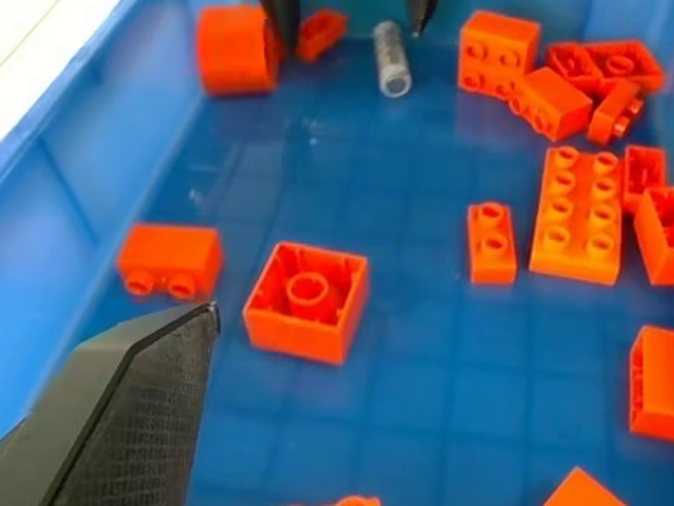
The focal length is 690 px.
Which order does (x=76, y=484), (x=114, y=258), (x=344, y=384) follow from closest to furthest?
(x=76, y=484)
(x=344, y=384)
(x=114, y=258)

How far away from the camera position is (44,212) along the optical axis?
0.713 feet

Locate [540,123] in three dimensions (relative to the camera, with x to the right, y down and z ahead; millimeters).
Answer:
(86, -55, 288)

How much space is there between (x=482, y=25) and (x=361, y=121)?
0.224ft

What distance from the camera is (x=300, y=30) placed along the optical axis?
12.89 inches

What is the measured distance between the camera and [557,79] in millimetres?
293

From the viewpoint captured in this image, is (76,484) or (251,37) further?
(251,37)

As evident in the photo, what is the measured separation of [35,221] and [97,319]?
0.127ft

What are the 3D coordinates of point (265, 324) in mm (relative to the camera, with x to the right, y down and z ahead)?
(-22, 22, 212)

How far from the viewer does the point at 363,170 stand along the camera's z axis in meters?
0.280

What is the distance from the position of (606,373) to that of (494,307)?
0.042 metres

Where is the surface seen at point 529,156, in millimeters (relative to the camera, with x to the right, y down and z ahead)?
(79, -39, 279)

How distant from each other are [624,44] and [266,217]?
0.613 ft

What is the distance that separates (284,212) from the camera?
26.6cm

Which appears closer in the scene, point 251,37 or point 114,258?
point 114,258

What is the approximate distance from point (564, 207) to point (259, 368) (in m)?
0.121

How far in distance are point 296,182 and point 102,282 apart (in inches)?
3.25

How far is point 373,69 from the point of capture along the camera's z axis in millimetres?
326

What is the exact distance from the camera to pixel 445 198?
0.265m

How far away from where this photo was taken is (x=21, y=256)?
0.683ft

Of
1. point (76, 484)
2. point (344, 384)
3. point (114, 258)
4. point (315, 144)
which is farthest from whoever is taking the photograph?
point (315, 144)

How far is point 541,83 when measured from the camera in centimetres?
29.1
